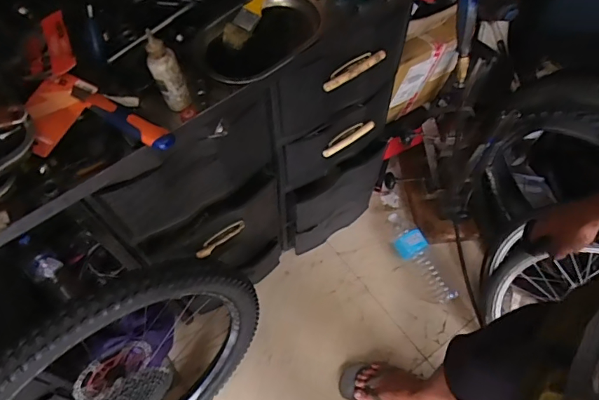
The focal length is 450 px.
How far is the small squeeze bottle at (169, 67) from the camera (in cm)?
63.7
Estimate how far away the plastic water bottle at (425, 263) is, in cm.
139.4
